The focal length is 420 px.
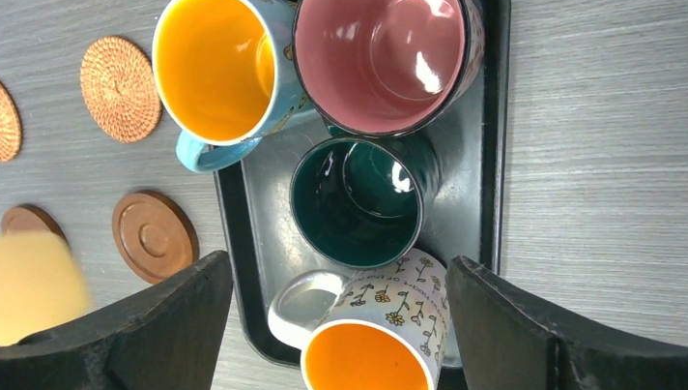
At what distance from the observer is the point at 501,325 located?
0.314 feet

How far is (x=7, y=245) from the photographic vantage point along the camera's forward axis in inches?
8.92

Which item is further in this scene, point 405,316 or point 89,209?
point 89,209

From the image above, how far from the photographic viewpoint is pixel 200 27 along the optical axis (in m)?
0.258

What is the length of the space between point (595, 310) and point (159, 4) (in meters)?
0.437

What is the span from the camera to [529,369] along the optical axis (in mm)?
82

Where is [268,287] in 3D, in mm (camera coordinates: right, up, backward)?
(-77, -95, -422)

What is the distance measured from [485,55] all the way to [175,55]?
199mm

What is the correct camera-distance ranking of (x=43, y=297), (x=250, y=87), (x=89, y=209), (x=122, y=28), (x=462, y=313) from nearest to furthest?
1. (x=462, y=313)
2. (x=43, y=297)
3. (x=250, y=87)
4. (x=122, y=28)
5. (x=89, y=209)

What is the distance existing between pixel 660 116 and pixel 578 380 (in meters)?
0.267

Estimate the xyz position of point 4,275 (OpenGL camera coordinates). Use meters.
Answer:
(-0.179, -0.042, -0.218)

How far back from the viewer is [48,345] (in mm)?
68

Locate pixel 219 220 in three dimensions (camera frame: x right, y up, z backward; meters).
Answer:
(-0.124, -0.025, -0.418)

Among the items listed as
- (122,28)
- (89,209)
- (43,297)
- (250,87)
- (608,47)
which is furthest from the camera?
(89,209)

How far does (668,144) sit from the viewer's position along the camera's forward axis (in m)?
0.265

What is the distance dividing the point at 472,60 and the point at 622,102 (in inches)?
5.24

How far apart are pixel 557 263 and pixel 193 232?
0.339 metres

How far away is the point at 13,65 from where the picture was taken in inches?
17.94

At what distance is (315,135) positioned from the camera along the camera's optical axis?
13.86 inches

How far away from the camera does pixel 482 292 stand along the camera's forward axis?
10.9 cm

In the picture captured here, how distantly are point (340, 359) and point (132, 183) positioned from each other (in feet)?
0.989

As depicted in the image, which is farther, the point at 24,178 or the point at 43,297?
the point at 24,178

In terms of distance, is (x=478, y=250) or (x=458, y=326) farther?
(x=478, y=250)
